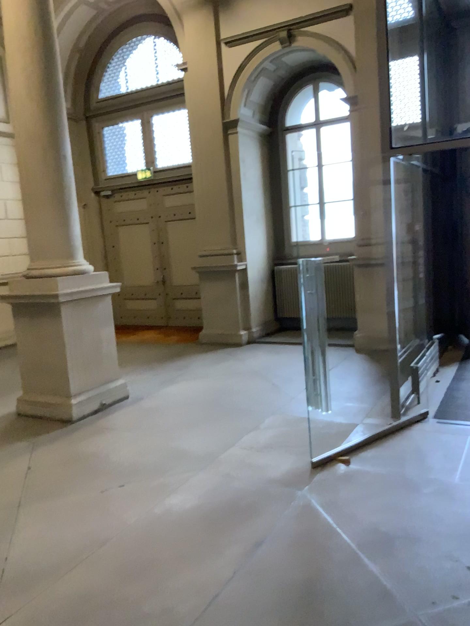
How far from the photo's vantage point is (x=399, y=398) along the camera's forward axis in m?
4.64

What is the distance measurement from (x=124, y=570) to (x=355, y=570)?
3.96ft

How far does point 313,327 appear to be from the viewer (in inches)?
148

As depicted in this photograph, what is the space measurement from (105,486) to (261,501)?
1.17 meters

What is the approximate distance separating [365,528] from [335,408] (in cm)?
193

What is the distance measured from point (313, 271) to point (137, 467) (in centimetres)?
202

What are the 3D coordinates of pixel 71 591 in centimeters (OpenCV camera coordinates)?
(-83, 142, 265)

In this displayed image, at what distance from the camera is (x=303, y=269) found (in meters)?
3.77

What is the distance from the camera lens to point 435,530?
295cm

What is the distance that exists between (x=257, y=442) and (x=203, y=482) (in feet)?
2.49

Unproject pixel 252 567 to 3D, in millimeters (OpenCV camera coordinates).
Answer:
(85, 1343, 2750)

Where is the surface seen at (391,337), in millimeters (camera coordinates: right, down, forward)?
(1382, 234, 4660)

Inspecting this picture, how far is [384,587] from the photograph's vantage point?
8.24 ft

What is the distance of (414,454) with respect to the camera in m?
3.94

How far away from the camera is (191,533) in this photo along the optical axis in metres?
3.11

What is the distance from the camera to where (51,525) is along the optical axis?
10.8ft

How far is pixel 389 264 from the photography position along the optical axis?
180 inches
